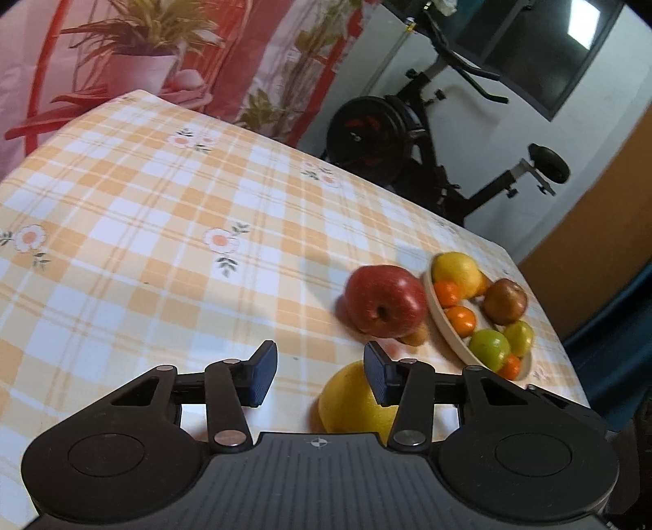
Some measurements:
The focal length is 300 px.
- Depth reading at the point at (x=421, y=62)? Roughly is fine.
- roughly 129cm
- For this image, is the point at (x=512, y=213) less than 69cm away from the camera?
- no
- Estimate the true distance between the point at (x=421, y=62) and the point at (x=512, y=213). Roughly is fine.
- roughly 93cm
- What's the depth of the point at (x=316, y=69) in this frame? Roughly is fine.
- roughly 77cm
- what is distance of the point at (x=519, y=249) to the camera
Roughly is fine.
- roughly 128cm
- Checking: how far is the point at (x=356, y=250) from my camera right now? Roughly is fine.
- roughly 33cm
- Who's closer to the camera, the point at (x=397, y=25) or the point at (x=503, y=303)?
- the point at (x=503, y=303)
